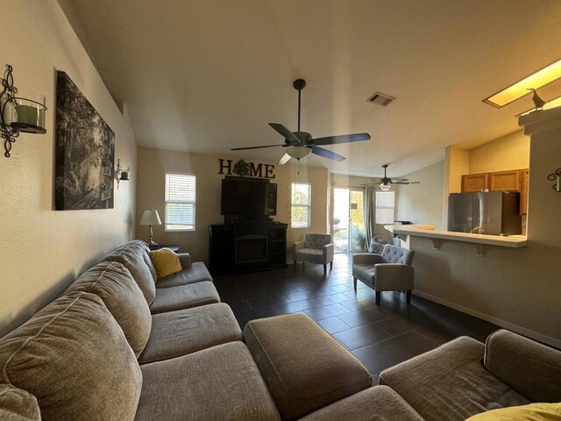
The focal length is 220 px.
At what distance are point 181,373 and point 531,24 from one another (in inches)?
166

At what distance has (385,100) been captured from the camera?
10.6 feet

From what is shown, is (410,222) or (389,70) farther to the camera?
(410,222)

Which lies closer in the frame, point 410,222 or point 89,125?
point 89,125

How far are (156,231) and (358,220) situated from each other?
19.9ft

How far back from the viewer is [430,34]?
2.21 m

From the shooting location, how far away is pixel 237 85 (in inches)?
111

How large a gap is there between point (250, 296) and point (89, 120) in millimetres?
2873

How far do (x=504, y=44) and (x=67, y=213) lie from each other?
439 centimetres

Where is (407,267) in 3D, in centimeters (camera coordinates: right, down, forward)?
(184, 82, 322)

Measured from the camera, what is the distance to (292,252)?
223 inches

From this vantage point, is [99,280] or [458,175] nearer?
[99,280]

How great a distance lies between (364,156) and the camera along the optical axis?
17.6 feet

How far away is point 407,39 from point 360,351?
3.15 m

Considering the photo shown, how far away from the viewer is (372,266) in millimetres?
3787

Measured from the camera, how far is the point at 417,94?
10.3ft

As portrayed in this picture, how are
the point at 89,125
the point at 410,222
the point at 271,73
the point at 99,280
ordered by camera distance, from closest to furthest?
the point at 99,280 < the point at 89,125 < the point at 271,73 < the point at 410,222

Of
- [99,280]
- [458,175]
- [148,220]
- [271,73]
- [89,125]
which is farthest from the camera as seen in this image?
[458,175]

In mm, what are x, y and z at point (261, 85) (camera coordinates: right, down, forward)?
(-242, -1603, 2838)

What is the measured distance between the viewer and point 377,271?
319 cm

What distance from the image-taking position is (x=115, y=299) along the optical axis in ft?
4.29

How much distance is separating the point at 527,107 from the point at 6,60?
6.22 meters

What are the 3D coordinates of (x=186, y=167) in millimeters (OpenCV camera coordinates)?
(-2011, -907, 4719)
